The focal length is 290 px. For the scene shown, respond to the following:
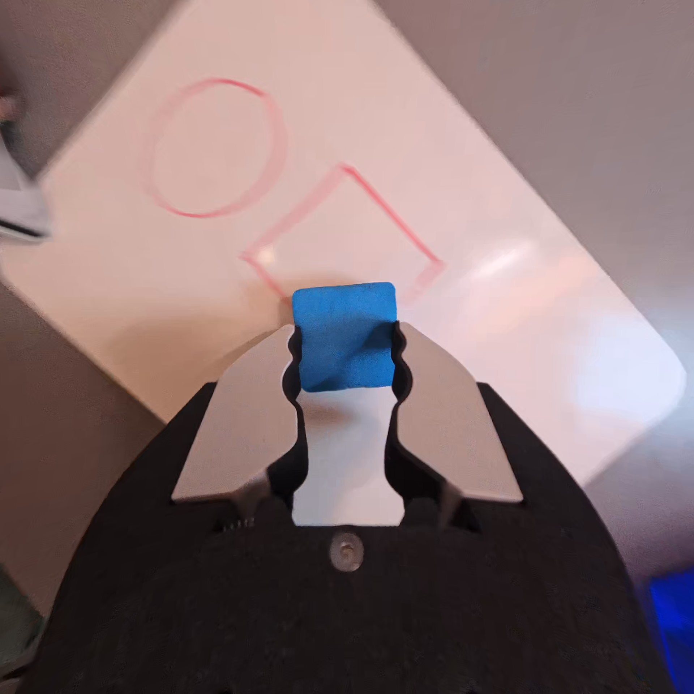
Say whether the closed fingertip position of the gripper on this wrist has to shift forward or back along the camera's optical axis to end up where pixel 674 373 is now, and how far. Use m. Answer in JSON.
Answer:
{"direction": "forward", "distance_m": 0.020}

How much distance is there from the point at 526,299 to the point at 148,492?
17.9 centimetres

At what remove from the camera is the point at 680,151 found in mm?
150

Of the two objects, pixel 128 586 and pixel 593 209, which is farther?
pixel 593 209

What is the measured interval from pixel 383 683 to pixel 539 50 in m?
0.23

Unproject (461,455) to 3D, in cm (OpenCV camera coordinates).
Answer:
(2.7, 2.6, 7.0)

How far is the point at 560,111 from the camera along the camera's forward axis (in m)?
0.15

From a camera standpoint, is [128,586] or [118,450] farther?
[118,450]

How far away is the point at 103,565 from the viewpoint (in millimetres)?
51

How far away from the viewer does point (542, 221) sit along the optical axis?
0.15m

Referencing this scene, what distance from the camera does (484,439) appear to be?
0.242 ft

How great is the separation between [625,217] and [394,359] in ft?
0.49

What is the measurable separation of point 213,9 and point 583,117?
0.621ft

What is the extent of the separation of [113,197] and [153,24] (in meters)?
0.08

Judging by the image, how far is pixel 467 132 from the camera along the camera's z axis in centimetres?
14.8

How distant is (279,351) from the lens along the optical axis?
0.11 meters

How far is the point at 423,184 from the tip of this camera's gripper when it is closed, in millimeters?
86

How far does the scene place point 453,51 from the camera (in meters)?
0.14

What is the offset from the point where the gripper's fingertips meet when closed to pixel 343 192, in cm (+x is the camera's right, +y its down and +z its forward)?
(-0.2, -7.2, 0.6)

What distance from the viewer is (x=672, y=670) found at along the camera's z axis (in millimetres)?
156

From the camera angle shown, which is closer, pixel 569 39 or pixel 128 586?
pixel 128 586

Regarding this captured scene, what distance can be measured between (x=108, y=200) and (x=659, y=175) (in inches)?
11.23

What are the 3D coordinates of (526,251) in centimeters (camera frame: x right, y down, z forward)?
(9.6, -5.1, 15.5)

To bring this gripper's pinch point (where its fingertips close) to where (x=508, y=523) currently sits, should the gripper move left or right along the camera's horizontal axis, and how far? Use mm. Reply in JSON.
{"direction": "right", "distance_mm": 32}

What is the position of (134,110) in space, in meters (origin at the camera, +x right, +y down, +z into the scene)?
(-0.106, -0.118, 0.145)
